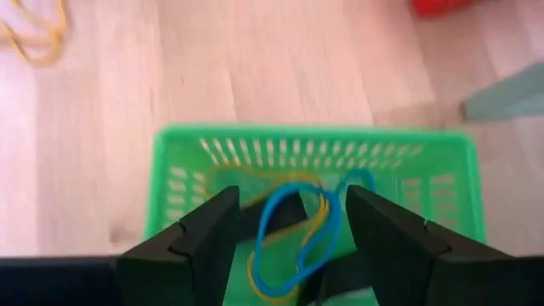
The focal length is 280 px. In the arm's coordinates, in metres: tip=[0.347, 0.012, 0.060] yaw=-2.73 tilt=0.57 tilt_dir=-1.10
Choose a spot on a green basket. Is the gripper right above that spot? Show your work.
Green basket: pixel (216, 156)
Where the gripper would land: (292, 202)
Offset right in the image ~ -0.045 m
Offset up in the image ~ 0.027 m
Image right, in the arm's axes = (cos(yaw), sin(yaw)) = (cos(-2.73), sin(-2.73)) = (-0.916, -0.400)
Image up, in the arm's axes = (-sin(yaw), cos(yaw)) = (0.400, -0.916)
Move = offset right * image right + offset up * image up = -0.045 * (-0.916, -0.400) + 0.027 * (0.400, -0.916) = (0.052, -0.007) m
Target = tip + move = (0.347, 0.012) + (0.052, -0.007) = (0.399, 0.005) m
Distance to move = sqrt(0.052**2 + (-0.007)**2) = 0.052 m
Lined up (within 0.02 m)? 0.052 >= 0.02, so no
